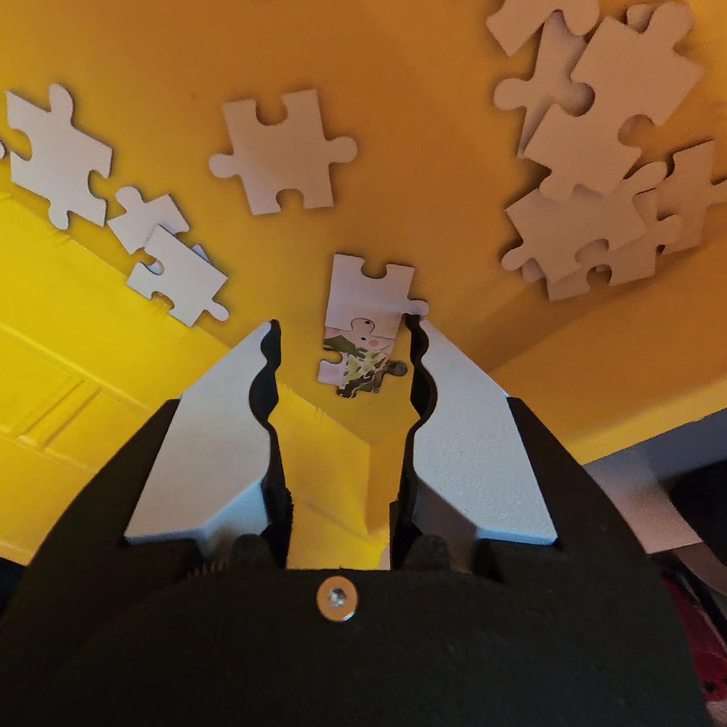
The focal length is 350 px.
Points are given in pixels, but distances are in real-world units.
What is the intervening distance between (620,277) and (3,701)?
181 mm

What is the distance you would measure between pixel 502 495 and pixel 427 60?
11.7 centimetres

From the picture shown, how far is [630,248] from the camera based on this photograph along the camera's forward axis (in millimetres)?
126

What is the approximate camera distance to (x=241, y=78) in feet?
0.341

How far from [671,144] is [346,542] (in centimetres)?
18.7

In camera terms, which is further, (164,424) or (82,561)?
(164,424)

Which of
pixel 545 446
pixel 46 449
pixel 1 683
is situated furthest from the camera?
pixel 46 449

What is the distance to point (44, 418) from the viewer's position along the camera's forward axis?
0.348ft

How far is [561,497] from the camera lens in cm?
7.0

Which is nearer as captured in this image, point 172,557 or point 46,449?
point 172,557

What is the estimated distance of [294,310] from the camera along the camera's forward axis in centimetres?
15.4

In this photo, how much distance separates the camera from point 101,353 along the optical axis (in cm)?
12.7

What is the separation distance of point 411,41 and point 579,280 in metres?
0.097

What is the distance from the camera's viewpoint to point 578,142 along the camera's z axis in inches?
4.23

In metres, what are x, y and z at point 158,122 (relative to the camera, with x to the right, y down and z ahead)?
(-0.069, -0.081, 0.112)

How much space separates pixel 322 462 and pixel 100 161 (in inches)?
5.98

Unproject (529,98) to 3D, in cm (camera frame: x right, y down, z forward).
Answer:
(4.8, -7.8, 10.4)

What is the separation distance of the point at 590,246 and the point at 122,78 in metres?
0.165

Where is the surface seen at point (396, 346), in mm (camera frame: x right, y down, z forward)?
(14, -8, 162)

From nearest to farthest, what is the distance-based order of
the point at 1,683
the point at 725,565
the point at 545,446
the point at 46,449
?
1. the point at 1,683
2. the point at 545,446
3. the point at 46,449
4. the point at 725,565

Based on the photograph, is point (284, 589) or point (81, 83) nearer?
point (284, 589)

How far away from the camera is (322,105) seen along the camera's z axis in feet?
0.352

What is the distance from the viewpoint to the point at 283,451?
0.531ft
